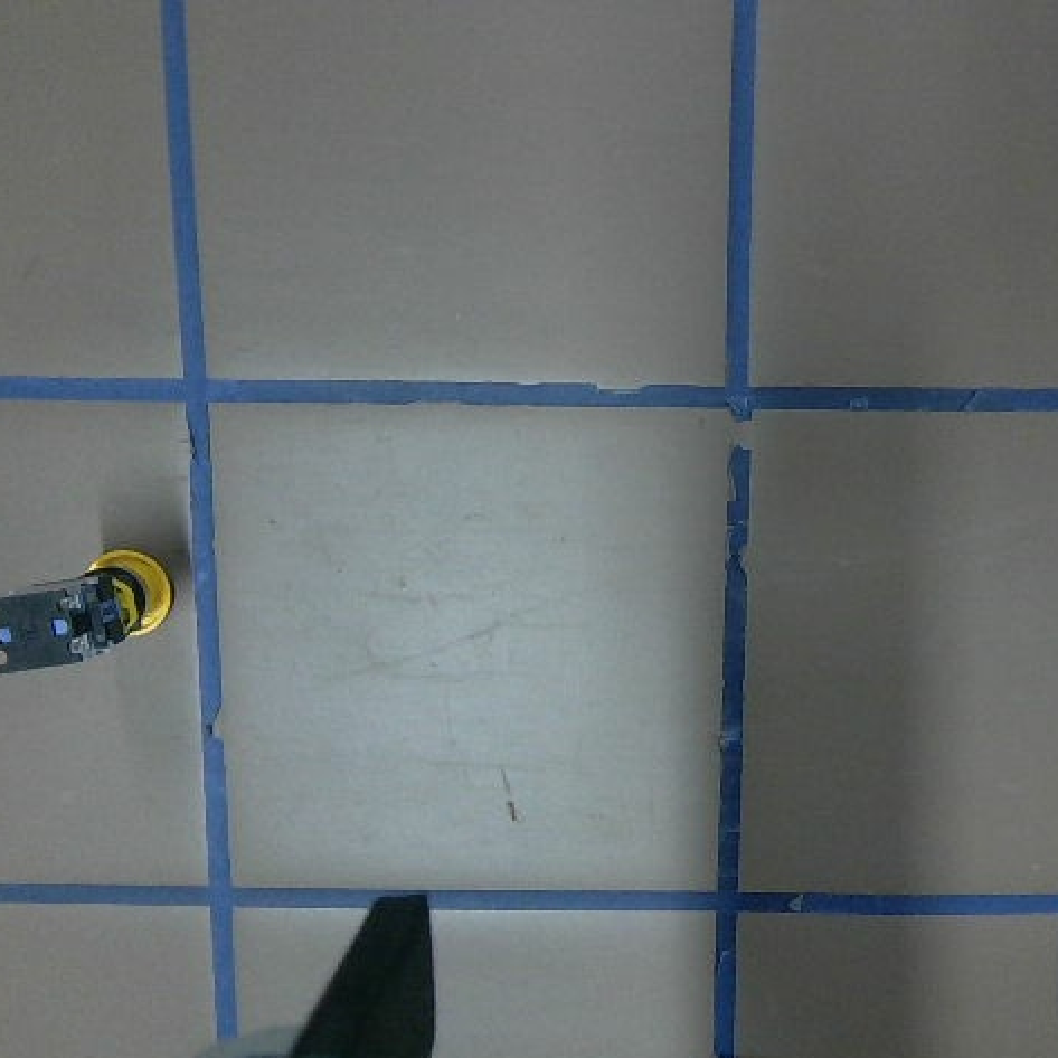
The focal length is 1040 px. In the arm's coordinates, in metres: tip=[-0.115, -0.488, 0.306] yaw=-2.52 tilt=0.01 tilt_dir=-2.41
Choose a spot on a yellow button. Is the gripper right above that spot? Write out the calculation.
Yellow button: at (77, 622)
Spot straight below the gripper: (681, 590)
Error right in the image ≈ -0.235 m
Error up in the image ≈ 0.006 m (as if seen from straight overhead; perspective puts the point's pixel below the landing spot)
Image right, in the arm's axes = (cos(yaw), sin(yaw)) = (cos(-2.52), sin(-2.52)) = (-0.813, -0.582)
Image up, in the arm's axes = (-sin(yaw), cos(yaw)) = (0.582, -0.813)
Move = error right × image right + error up × image up = -0.235 × (-0.813, -0.582) + 0.006 × (0.582, -0.813) = (0.195, 0.132) m
New position = tip + move = (-0.115, -0.488) + (0.195, 0.132) = (0.080, -0.356) m
Distance to move = √(0.195² + 0.132²) = 0.235 m
Lined up (within 0.02 m)? 0.235 ≥ 0.02, so no
